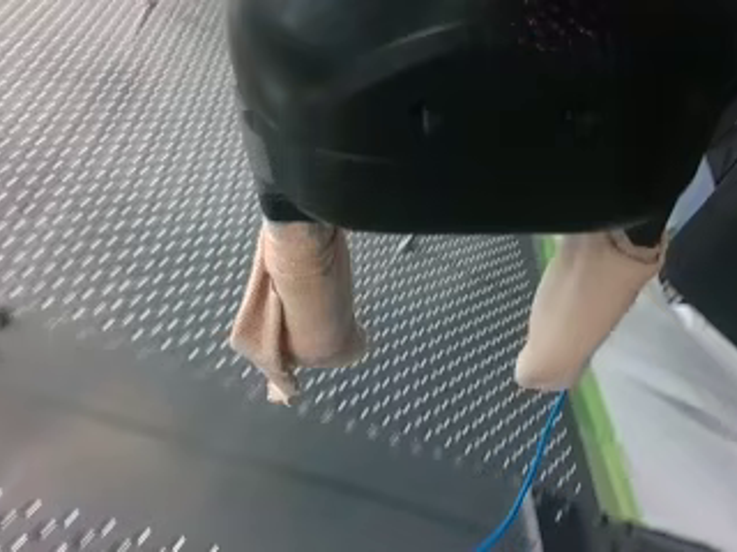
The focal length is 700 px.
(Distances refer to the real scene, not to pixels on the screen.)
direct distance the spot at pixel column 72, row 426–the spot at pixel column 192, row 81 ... 45.8 cm
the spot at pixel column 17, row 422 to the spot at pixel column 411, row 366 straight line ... 31.6 cm
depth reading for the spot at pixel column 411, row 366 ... 61.9 cm
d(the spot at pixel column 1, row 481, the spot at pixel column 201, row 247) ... 25.6 cm
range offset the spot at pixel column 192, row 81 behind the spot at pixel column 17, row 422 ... 36.1 cm
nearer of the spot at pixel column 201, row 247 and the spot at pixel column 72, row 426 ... The spot at pixel column 72, row 426
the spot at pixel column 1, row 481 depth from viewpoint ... 38.2 cm
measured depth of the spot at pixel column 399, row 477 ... 52.2 cm
